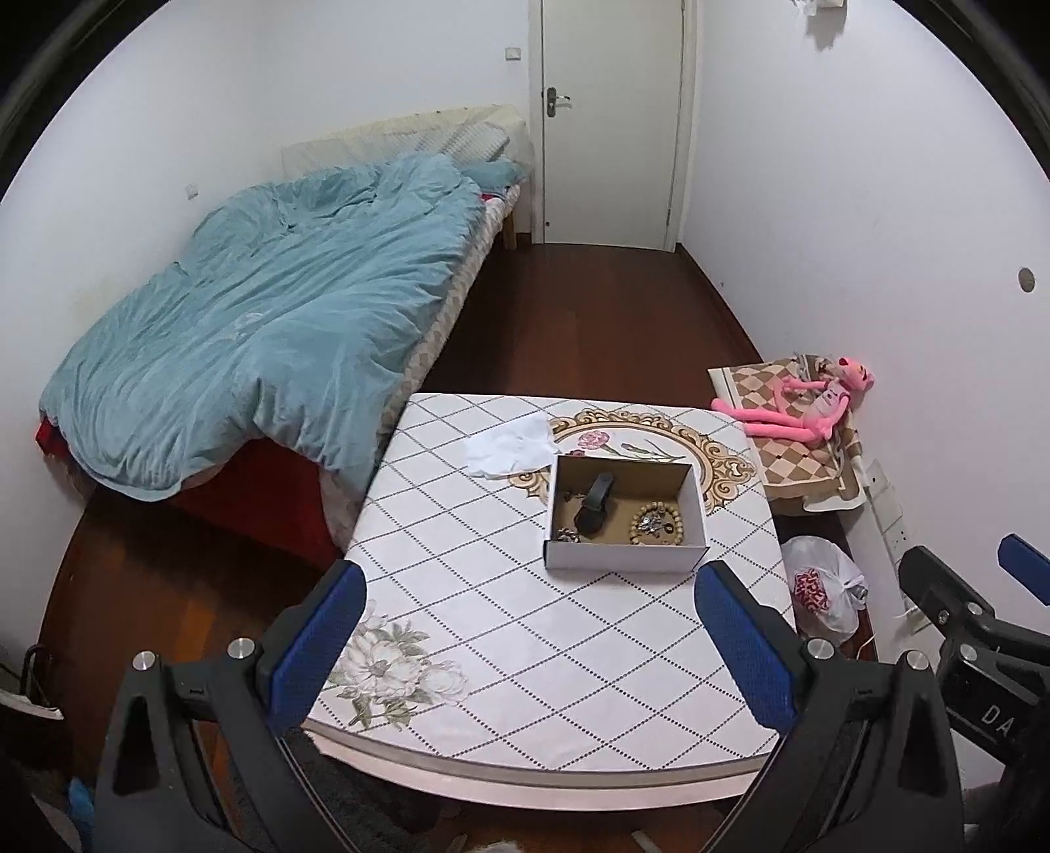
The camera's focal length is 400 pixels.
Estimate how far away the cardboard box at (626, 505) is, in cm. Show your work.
Actual size ≈ 13.7 cm
Edge pixels: (624, 573), (629, 459)
Size in the image = √((629 - 624)² + (573 - 459)²) = 114 px
Distance = focal length × actual size / size in the image = 400 × 13.7 / 114 = 48.1 cm
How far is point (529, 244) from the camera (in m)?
2.31
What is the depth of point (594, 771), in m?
0.30
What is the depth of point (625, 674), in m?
0.37
